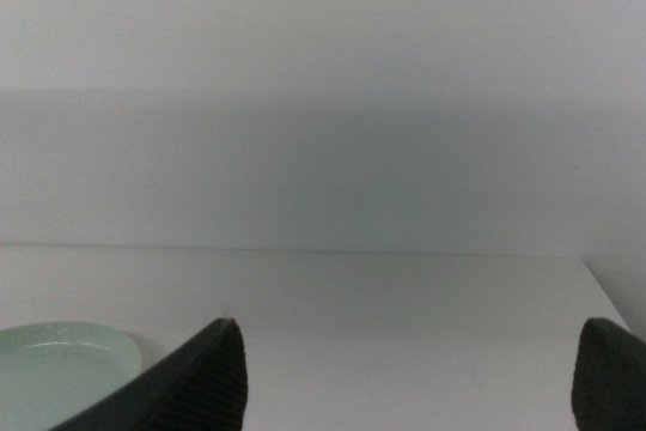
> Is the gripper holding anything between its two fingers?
No, there is nothing between the fingers.
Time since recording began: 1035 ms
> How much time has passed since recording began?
1035 ms have passed since recording began.
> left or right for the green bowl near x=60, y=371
Left
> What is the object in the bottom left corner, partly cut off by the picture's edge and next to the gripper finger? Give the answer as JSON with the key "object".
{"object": "round pale green plate or shallow dish"}
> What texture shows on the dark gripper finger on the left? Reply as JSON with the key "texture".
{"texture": "fine parallel ridges"}
